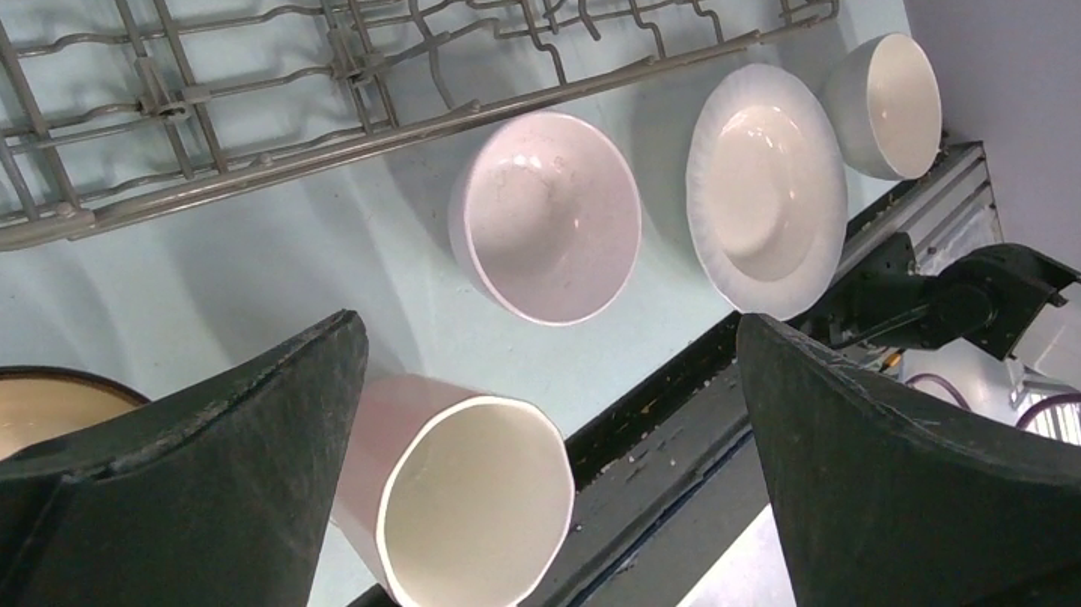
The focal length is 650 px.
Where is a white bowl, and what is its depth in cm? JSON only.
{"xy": [544, 204], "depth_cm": 38.2}
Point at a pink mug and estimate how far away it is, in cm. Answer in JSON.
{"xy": [450, 515], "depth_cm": 28.5}
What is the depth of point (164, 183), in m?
0.28
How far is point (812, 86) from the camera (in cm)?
55.2
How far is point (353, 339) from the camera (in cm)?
13.9
